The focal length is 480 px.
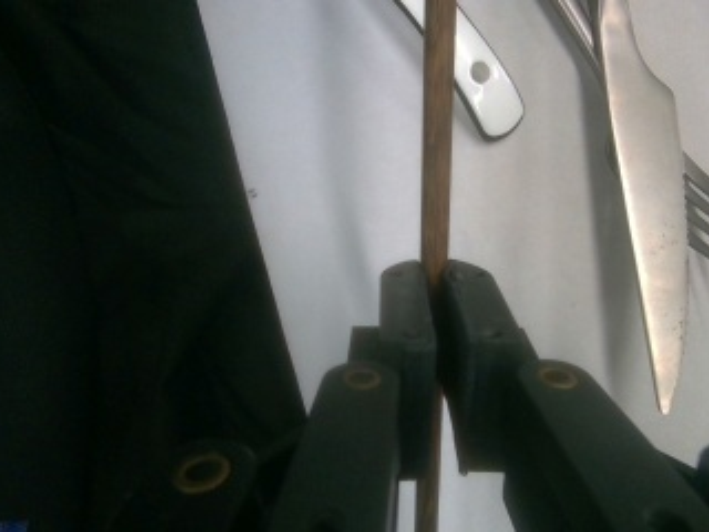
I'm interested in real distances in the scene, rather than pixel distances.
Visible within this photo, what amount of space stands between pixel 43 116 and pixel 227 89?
0.087m

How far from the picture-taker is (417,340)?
0.246 ft

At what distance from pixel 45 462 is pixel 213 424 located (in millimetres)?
56

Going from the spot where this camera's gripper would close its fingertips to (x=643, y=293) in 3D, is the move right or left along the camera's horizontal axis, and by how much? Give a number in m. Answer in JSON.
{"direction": "right", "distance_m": 0.068}

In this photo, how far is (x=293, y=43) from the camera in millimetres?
155

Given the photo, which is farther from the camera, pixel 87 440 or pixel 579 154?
pixel 87 440

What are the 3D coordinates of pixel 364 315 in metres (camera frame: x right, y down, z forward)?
(0.003, 0.016, 0.152)

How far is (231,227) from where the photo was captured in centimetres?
20.2

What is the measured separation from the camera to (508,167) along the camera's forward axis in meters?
0.153

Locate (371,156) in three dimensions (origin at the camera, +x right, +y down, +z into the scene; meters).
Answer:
(0.006, -0.035, 0.154)

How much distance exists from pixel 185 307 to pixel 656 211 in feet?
0.564

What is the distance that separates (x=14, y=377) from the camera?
172mm

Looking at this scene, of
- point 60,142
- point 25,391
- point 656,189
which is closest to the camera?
point 656,189

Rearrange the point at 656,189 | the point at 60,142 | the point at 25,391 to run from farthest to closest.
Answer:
the point at 60,142 > the point at 25,391 > the point at 656,189

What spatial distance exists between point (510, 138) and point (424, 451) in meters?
0.113

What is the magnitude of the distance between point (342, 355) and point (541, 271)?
69mm

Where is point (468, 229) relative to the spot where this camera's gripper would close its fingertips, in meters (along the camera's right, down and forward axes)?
(0.020, -0.018, 0.041)

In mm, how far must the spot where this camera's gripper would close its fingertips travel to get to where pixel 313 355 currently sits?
55

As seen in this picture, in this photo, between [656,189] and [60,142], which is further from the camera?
[60,142]

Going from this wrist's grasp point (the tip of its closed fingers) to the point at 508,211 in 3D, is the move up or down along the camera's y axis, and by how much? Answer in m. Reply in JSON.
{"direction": "up", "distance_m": 0.024}

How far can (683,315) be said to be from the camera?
0.437 feet

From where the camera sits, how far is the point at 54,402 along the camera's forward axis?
178 mm

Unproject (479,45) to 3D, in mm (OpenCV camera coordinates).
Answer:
(38, -66, 142)

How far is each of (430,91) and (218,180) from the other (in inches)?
5.42

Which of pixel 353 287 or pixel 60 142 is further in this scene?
pixel 60 142

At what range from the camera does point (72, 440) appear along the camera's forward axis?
182mm

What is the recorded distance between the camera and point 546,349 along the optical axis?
0.494ft
